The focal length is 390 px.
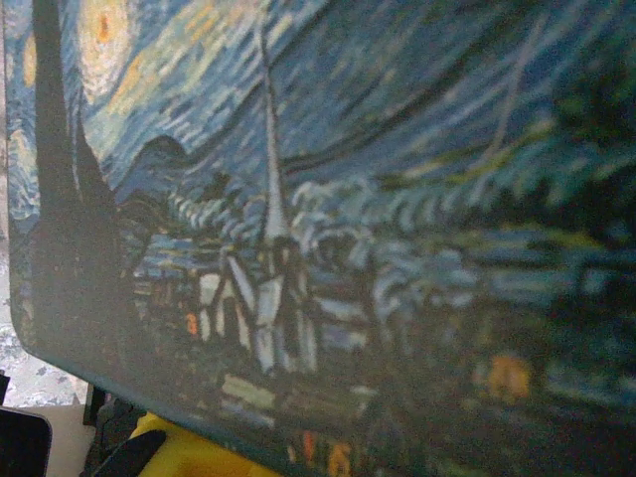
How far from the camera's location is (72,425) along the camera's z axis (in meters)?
0.150

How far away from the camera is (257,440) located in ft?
0.192

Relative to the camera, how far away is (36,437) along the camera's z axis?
0.403 ft

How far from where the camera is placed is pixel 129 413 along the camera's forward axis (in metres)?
0.141

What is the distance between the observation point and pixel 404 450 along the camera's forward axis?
5.0 centimetres

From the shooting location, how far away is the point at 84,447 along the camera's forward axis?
148 mm

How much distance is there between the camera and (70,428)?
149 mm

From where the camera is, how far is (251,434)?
0.060 metres
